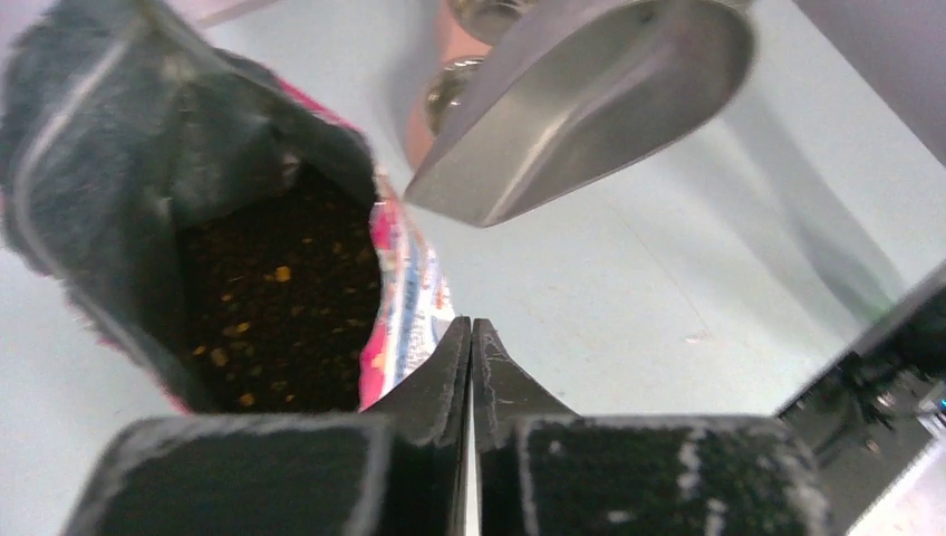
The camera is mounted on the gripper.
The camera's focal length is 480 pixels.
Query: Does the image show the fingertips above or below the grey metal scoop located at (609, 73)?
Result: Below.
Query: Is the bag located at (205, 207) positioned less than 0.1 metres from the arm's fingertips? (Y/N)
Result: N.
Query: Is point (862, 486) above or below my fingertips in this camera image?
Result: Below.
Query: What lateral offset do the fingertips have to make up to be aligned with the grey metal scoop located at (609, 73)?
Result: Right 0.053 metres.
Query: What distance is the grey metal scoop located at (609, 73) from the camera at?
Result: 0.180 metres.
